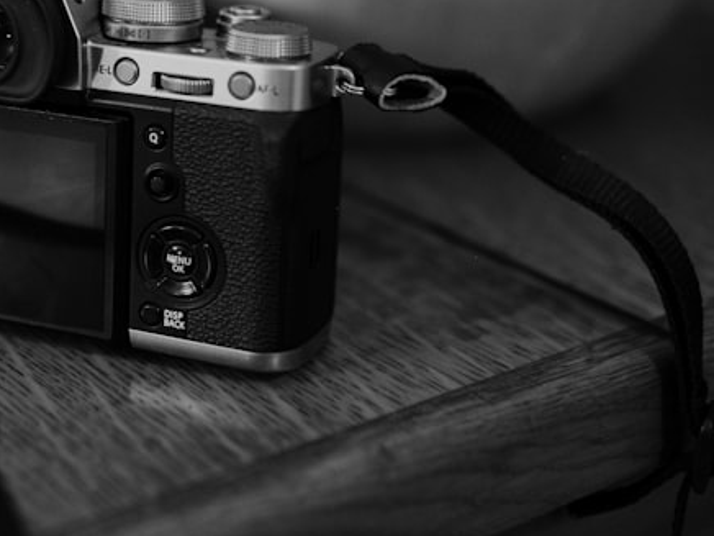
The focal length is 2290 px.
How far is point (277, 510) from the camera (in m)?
0.494
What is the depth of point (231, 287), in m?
0.534
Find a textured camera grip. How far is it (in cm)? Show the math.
Position in the image: (264, 217)
Opposite edges: (253, 112), (279, 349)
Span in the image = sqrt((279 - 253)^2 + (349 - 112)^2) = 238 px
True span: about 5.6 cm
Distance from the camera = focal length * true span / span in the image = 2290 * 5.6 / 238 = 53.9 cm
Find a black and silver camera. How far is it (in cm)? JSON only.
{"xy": [84, 156], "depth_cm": 54.3}
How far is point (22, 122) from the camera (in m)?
0.547
